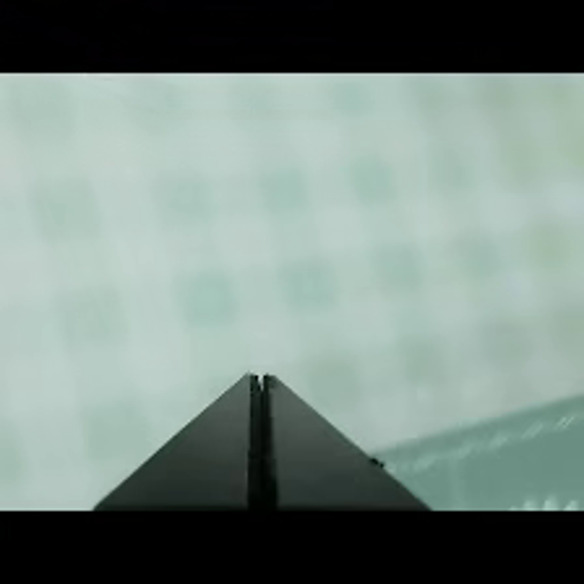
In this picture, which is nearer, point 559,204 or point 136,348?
point 136,348

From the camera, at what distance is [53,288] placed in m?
0.40

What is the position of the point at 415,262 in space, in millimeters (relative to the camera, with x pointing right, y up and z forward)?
(115, 32, 499)

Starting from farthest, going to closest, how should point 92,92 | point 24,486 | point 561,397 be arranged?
point 561,397 → point 92,92 → point 24,486

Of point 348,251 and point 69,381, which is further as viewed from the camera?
point 348,251

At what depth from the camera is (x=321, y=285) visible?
465mm

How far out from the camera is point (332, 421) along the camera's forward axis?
444 mm

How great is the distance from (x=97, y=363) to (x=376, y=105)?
1.025ft

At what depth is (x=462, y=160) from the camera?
542 millimetres

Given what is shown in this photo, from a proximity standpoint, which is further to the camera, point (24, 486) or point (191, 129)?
point (191, 129)

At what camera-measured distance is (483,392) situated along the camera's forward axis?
49.4cm

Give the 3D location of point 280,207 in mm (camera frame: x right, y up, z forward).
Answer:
(6, 71, 469)

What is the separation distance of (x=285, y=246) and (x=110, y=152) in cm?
14.0

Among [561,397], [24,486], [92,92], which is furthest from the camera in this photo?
[561,397]

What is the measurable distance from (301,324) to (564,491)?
0.26m

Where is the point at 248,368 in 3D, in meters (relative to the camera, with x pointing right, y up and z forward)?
(-0.016, -0.046, 0.432)

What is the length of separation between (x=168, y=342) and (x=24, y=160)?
0.15m

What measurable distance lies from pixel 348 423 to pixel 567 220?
28.8cm

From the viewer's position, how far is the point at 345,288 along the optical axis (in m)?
0.47

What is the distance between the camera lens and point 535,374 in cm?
51.5

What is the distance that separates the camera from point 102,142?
43.4 cm

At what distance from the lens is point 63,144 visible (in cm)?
42.4

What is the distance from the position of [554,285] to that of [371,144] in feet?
0.66
